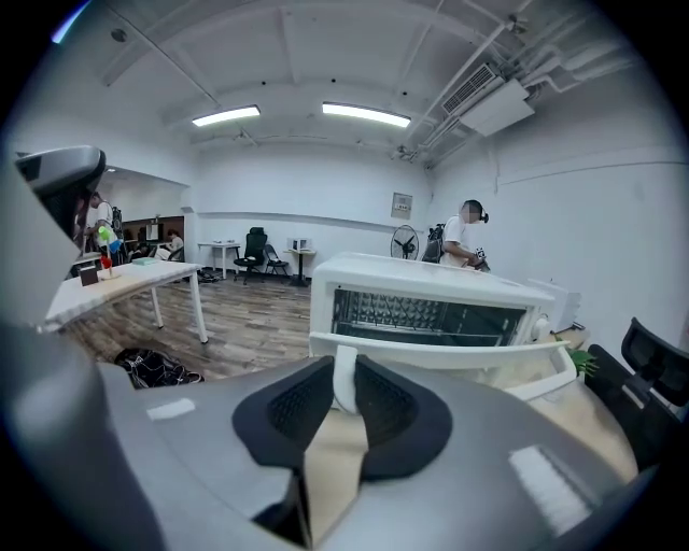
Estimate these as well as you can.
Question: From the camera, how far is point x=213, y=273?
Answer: 3.25 metres.

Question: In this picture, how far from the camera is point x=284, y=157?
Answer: 3.02 metres.

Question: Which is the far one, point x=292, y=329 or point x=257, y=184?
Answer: Point x=257, y=184.

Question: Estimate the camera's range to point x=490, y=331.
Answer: 0.27 metres.

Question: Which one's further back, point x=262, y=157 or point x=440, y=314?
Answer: Point x=262, y=157.

